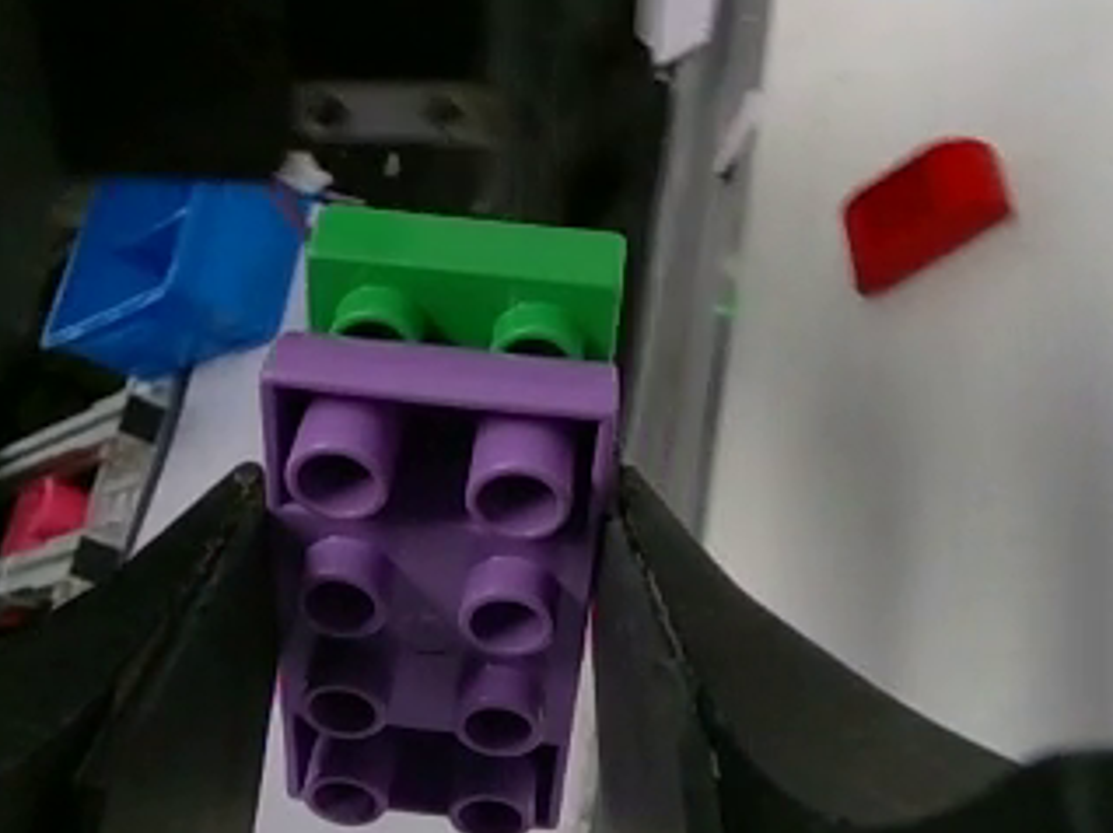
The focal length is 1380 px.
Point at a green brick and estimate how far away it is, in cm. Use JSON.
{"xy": [467, 281], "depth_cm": 13.4}
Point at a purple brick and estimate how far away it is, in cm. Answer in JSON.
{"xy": [432, 586], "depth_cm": 13.3}
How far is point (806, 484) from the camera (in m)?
0.50
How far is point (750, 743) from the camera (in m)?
0.07
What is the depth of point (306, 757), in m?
0.15
